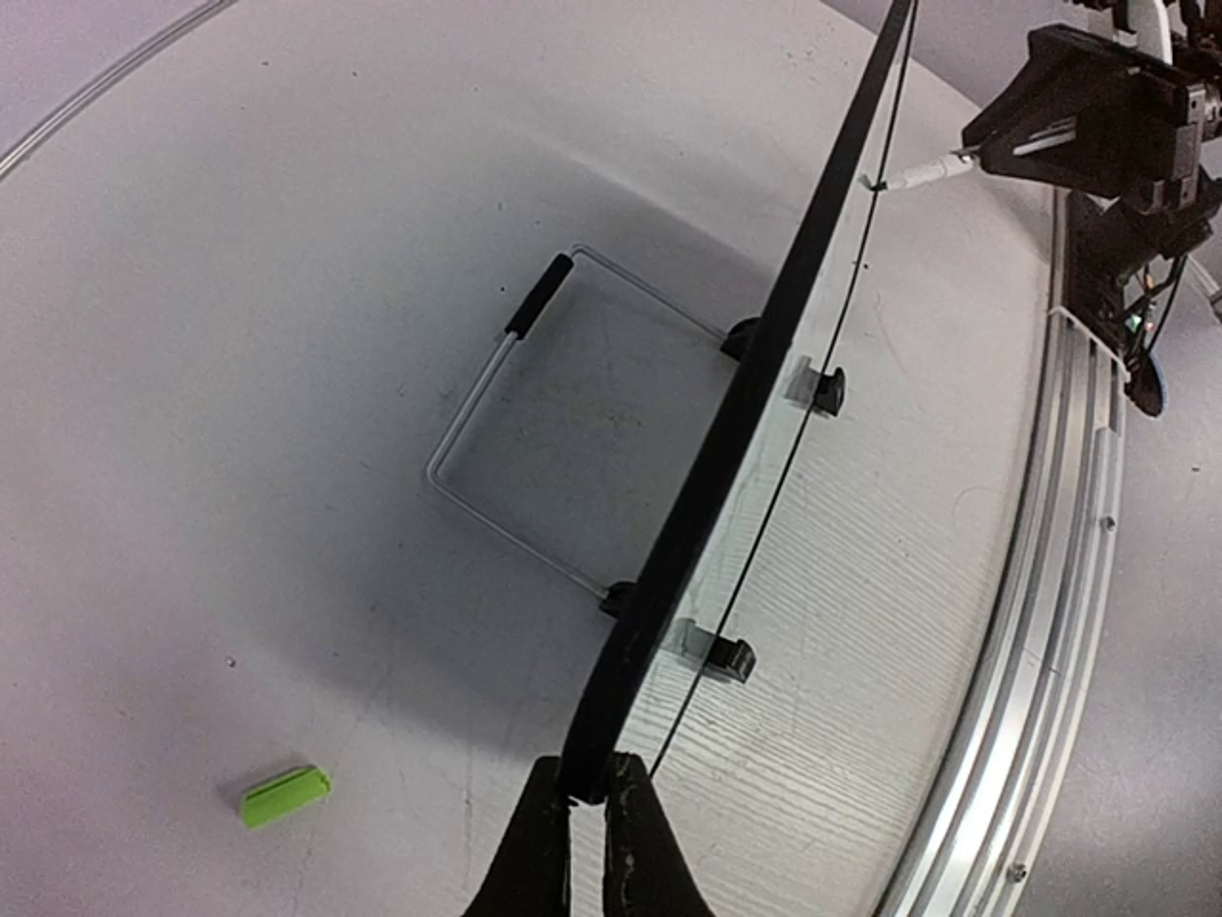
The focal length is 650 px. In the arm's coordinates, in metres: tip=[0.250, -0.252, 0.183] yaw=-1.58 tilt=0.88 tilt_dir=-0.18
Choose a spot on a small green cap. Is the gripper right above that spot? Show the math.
Small green cap: at (287, 793)
Where the gripper would land: (511, 736)
Gap right in the picture ≈ -0.096 m
Gap up in the picture ≈ -0.033 m
Picture right, in the arm's axes = (cos(yaw), sin(yaw)) = (cos(-1.58), sin(-1.58)) = (-0.009, -1.000)
Picture up, in the arm's axes = (-sin(yaw), cos(yaw)) = (1.000, -0.009)
Move = gap right × picture right + gap up × picture up = -0.096 × (-0.009, -1.000) + (-0.033) × (1.000, -0.009) = (-0.032, 0.096) m
New position = tip + move = (0.250, -0.252) + (-0.032, 0.096) = (0.218, -0.156) m
Length of the move = √((-0.032)² + 0.096²) = 0.101 m
Lined up (within 0.02 m)? 0.101 ≥ 0.02, so no
